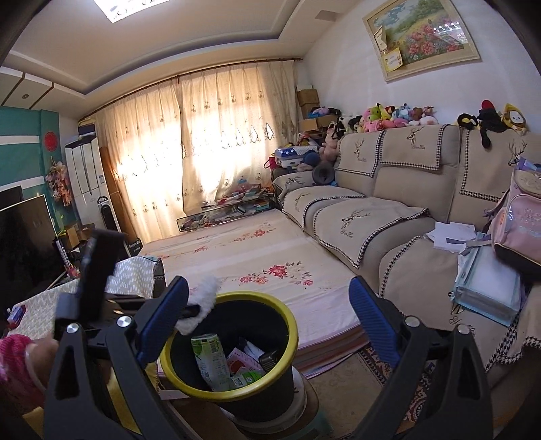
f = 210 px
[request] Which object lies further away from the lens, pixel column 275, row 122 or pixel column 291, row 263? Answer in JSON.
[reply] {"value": "pixel column 275, row 122"}
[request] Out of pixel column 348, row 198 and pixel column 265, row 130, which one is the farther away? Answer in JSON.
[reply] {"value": "pixel column 265, row 130"}
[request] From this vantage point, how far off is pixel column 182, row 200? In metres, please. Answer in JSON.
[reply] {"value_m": 2.7}
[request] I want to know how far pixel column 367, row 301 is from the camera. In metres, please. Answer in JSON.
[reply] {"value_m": 0.1}
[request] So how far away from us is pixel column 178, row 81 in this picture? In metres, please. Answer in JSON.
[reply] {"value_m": 2.2}
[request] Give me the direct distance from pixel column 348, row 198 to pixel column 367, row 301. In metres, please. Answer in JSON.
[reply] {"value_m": 1.6}
